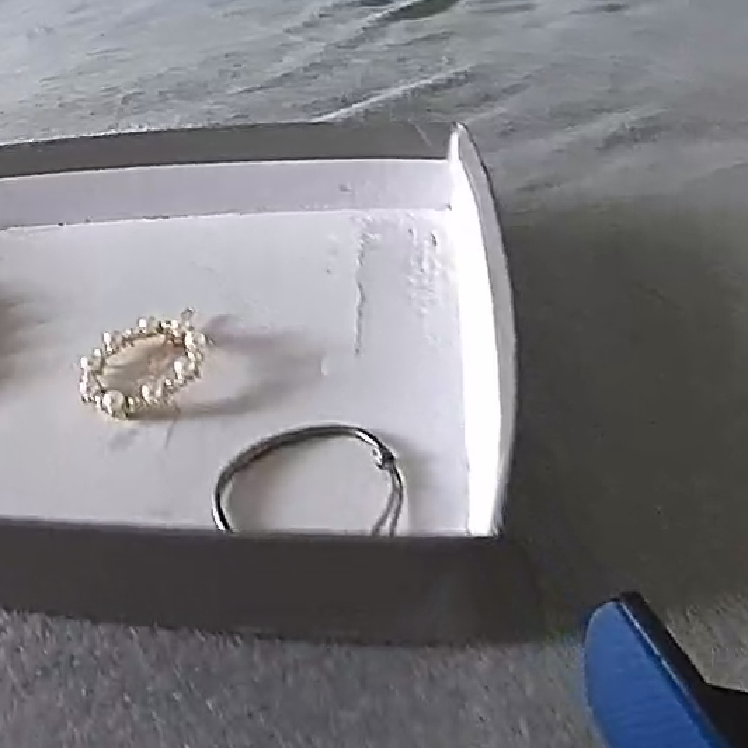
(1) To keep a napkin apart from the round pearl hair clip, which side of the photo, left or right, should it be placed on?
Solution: right
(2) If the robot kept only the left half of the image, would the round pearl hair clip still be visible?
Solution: yes
